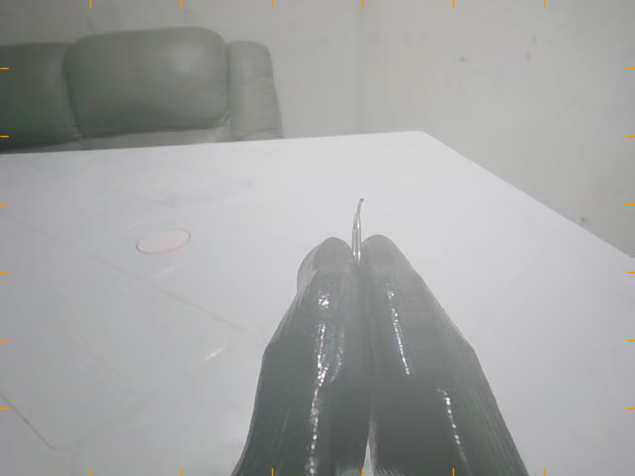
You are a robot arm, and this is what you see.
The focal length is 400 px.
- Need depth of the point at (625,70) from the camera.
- 17.6 inches
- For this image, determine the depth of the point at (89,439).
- 7.7 inches
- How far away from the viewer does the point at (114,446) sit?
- 7.6 inches
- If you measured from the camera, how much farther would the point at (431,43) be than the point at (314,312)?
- 32.5 inches
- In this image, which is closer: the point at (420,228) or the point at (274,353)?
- The point at (274,353)
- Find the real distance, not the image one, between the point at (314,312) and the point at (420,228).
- 13.3 inches
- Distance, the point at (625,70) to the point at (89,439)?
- 23.2 inches
